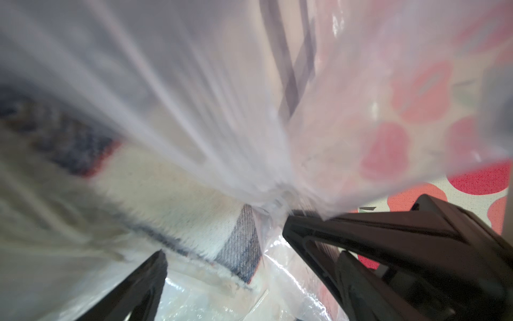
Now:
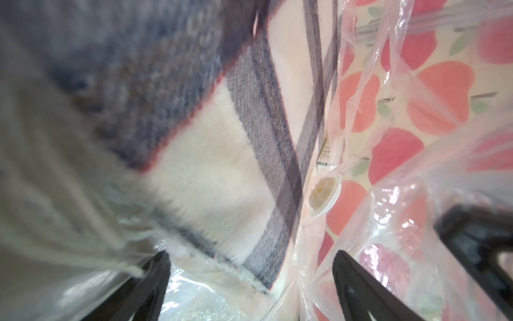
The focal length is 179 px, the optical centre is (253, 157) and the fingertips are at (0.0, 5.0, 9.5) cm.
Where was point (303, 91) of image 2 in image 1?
[269, 94]
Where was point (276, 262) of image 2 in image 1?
[253, 257]
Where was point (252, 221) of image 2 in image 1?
[218, 218]
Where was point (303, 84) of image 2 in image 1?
[269, 87]
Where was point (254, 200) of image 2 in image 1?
[218, 199]
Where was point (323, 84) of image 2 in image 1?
[296, 86]
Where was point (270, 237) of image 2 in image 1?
[243, 233]
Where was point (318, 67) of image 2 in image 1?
[288, 69]
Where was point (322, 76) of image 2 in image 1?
[294, 78]
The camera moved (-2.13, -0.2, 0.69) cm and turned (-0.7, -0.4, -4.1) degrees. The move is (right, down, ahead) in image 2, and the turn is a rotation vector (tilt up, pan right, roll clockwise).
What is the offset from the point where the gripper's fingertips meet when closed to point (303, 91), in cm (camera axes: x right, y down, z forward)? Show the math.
Match in image 1: (269, 94)
Lens distortion: small
Corrected for the turn = (269, 94) rotated by (0.7, 0.4, 4.1) degrees = (275, 93)
Disparity in x = 275 - 303 = -28 px
Pixels from centre = 275 - 253 = 22 px
Depth = (focal length * move right - pixels from centre * move ahead) / disparity = (179 * (-2.13) - 22 * 0.69) / (-28) = (-381.27 - 15.18) / (-28) = -396.45 / (-28) = 14.2 cm
Right of the camera ≈ 3.9 cm
Down from the camera ≈ -4.9 cm
From the fingertips = (right, down, depth) - fingertips = (3.9, -4.9, 14.2) - (0.0, 5.0, 9.5) = (3.9, -9.9, 4.7) cm
If I closed now, would that point be between the fingertips? no
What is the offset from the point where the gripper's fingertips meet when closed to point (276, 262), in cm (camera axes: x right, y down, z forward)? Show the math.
Match in image 1: (253, 257)
Lens distortion: small
Corrected for the turn = (253, 257) rotated by (0.7, 0.4, 4.1) degrees = (247, 254)
Disparity in x = 247 - 276 = -29 px
Pixels from centre = 247 - 253 = -6 px
Depth = (focal length * move right - pixels from centre * move ahead) / disparity = (179 * (-2.13) - (-6) * 0.69) / (-29) = (-381.27 - (-4.14)) / (-29) = -377.13 / (-29) = 13.0 cm
Right of the camera ≈ 1.7 cm
Down from the camera ≈ 7.1 cm
From the fingertips = (right, down, depth) - fingertips = (1.7, 7.1, 13.0) - (0.0, 5.0, 9.5) = (1.7, 2.1, 3.5) cm
If I closed now, would that point be between the fingertips? no
